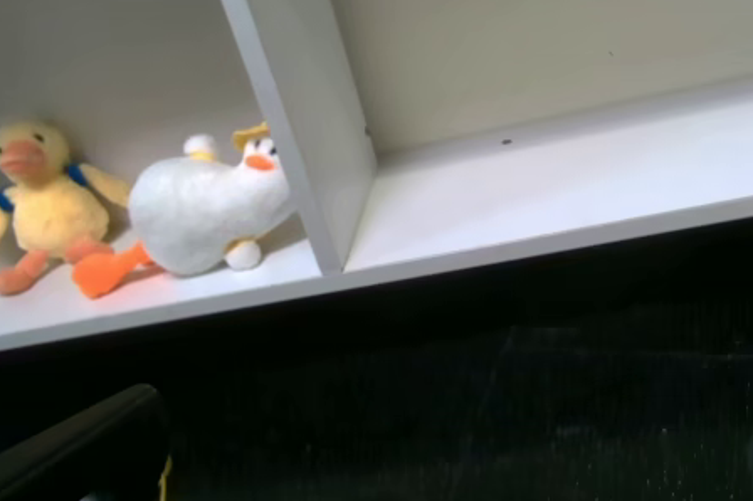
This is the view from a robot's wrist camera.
[INFO] sideways alignment to the white plush duck at (197,214): Left 14.6 cm.
[INFO] the yellow plush duck at (42,199) from gripper fingertips: 44.0 cm.
[INFO] lens-to-white plush duck at (197,214) distance: 33.4 cm.
